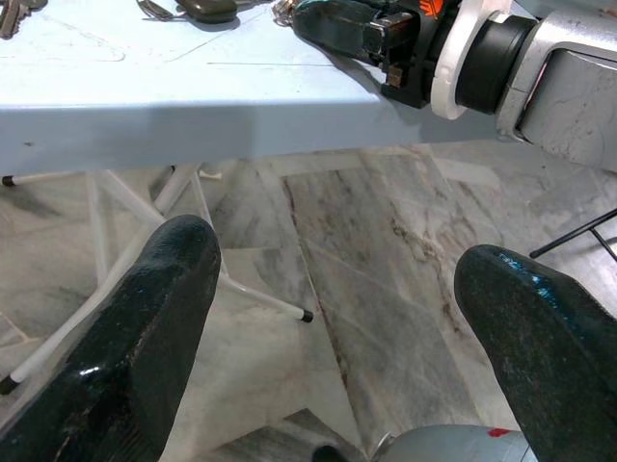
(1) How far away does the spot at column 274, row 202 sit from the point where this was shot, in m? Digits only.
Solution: 1.105
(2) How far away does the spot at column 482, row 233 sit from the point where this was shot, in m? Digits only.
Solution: 1.290
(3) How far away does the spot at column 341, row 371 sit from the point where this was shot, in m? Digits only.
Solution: 0.900
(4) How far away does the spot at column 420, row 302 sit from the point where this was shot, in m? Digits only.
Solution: 1.062
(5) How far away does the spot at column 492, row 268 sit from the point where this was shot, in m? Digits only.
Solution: 0.090
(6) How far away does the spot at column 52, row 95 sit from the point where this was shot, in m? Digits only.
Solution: 0.180
